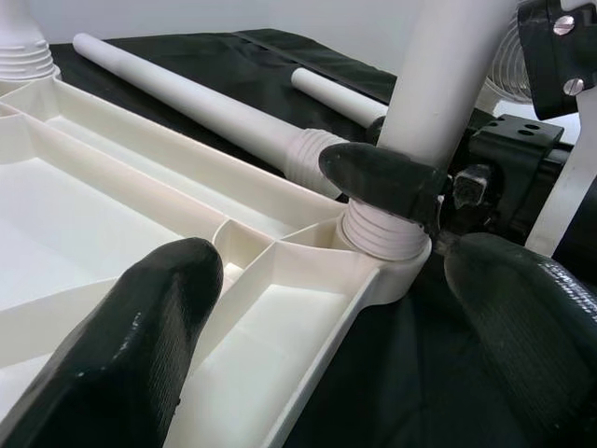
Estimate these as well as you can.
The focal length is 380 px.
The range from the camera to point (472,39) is 13.8 centimeters.
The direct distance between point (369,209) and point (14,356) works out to 16.2 centimeters.
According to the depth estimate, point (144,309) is 6.3 centimeters from the camera.
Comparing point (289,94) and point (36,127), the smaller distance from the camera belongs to point (36,127).
